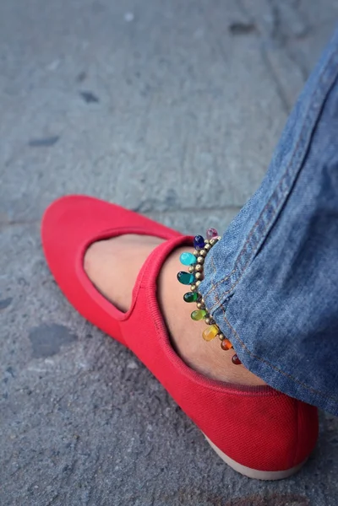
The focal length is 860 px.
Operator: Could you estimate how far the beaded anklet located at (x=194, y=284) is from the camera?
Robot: 19.8 inches
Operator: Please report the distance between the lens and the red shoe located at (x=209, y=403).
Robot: 20.0 inches
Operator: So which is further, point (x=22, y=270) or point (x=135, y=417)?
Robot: point (x=22, y=270)
